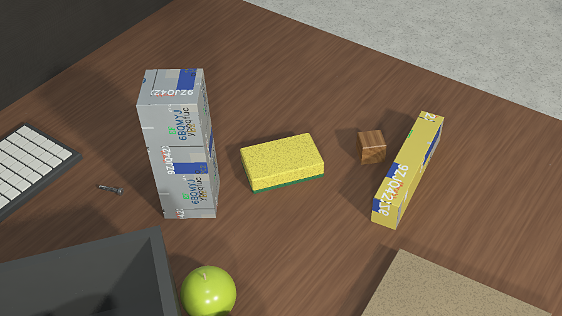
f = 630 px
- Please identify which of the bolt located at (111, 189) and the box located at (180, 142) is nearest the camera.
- The box
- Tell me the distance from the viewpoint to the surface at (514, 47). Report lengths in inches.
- 103.0 in
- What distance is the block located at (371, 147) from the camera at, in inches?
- 35.8 in
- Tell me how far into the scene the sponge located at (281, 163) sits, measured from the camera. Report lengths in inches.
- 35.4 in
